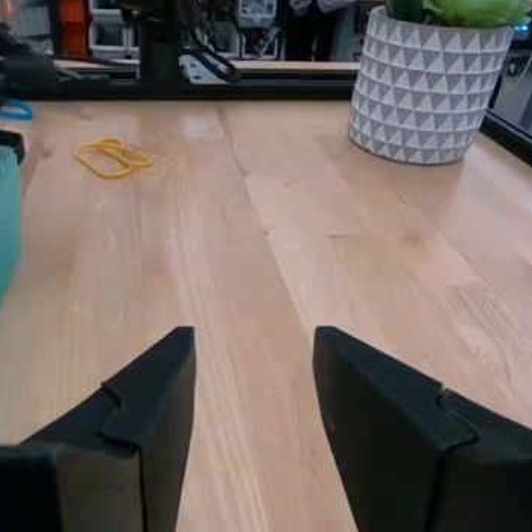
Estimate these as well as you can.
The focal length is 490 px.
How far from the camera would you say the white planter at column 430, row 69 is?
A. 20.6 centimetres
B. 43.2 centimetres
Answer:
B
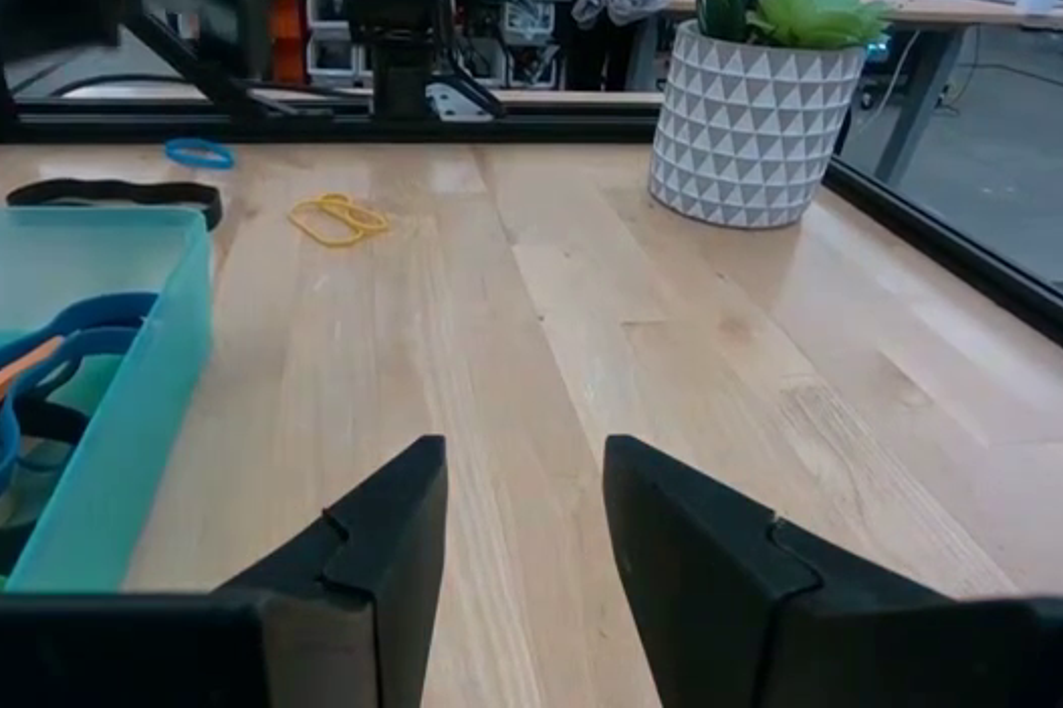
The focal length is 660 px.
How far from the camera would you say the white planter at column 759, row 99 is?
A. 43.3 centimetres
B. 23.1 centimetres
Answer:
A
